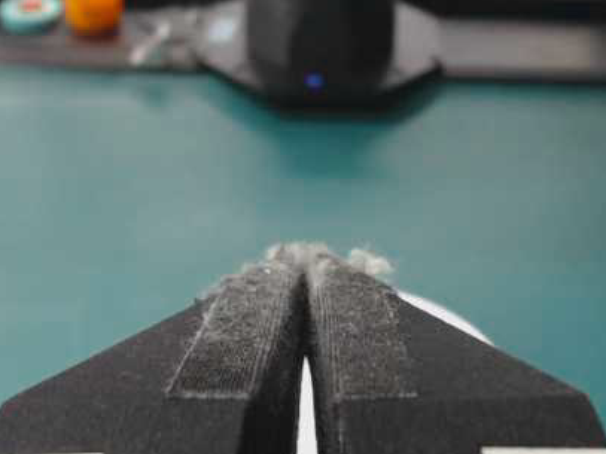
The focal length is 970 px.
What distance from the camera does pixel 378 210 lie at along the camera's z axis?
2.141 feet

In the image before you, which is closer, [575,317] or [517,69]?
[575,317]

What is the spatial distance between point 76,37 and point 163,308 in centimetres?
38.8

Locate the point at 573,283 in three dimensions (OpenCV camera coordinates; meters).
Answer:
(0.166, 0.035, 0.589)

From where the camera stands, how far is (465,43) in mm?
873

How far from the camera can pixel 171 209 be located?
0.65m

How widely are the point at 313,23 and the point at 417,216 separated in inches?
7.27

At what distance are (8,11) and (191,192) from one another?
339mm

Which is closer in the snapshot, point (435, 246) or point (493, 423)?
point (493, 423)

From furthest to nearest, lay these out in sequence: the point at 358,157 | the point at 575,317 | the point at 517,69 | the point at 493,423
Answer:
the point at 517,69, the point at 358,157, the point at 575,317, the point at 493,423

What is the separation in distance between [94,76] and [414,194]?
305 millimetres

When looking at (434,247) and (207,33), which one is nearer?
(434,247)

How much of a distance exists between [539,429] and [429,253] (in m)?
0.53

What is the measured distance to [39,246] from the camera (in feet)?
2.01

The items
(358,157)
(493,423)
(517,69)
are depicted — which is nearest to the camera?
(493,423)

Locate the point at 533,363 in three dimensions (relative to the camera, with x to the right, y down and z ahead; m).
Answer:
(0.127, 0.075, 0.530)

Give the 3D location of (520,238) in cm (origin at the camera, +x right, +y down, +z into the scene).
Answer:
(14.1, 0.8, 62.7)

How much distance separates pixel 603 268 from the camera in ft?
1.98

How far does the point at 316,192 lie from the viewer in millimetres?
669

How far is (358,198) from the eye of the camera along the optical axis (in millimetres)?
665

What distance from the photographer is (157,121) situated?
0.75m

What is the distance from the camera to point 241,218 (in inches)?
25.25

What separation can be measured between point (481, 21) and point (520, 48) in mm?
63
